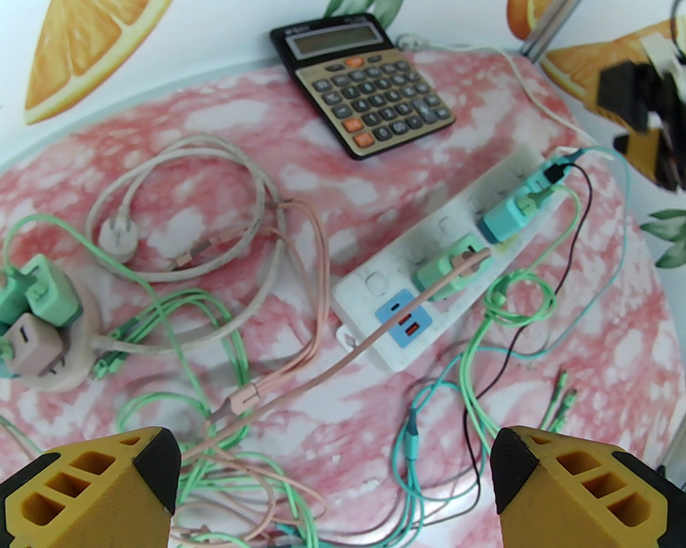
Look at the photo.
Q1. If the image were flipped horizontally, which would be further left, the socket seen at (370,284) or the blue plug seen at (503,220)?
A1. the blue plug

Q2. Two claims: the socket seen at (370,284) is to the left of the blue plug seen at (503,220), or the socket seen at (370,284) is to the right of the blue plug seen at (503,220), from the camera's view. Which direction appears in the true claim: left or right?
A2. left

